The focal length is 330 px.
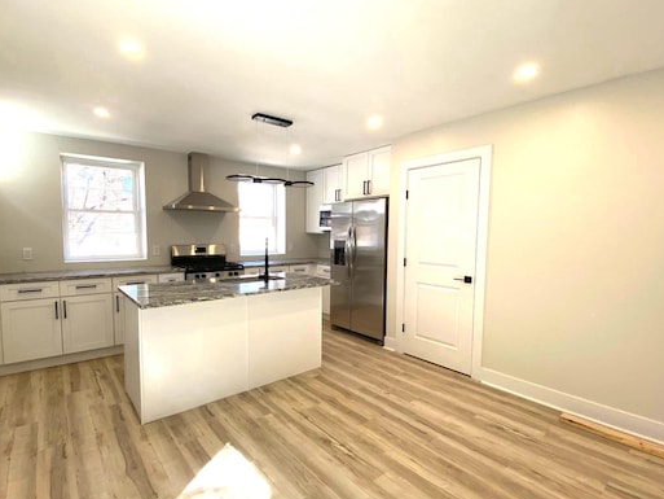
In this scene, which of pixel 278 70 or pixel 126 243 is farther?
pixel 126 243

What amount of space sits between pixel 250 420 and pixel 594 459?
2.26m

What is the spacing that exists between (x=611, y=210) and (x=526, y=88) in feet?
3.56

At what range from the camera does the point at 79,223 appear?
3.74 meters

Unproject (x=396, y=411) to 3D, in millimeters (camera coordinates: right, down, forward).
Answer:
(494, 1280, 2610)

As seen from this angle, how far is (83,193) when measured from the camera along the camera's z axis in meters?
3.77

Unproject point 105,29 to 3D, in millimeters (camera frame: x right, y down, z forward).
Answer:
(-1245, -1199, 1732)

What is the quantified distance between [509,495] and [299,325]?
196 cm

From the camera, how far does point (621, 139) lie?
2.51 meters

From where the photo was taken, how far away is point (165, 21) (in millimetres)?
1694

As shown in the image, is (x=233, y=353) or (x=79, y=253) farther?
(x=79, y=253)

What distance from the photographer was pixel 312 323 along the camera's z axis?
330cm

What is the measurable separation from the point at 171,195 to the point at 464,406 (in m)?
4.17

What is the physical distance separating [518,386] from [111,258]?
4.64 m

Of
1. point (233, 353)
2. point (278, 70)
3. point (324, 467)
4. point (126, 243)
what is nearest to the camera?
point (324, 467)

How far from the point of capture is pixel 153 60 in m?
2.06

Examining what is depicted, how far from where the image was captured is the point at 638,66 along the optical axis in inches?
92.5

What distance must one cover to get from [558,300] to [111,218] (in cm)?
481

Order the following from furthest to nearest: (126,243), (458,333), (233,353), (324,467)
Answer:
1. (126,243)
2. (458,333)
3. (233,353)
4. (324,467)

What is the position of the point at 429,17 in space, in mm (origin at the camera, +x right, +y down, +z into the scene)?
(483, -1181, 1761)

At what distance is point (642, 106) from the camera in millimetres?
2431

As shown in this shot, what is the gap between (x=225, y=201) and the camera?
15.2 feet

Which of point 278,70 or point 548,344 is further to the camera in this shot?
point 548,344
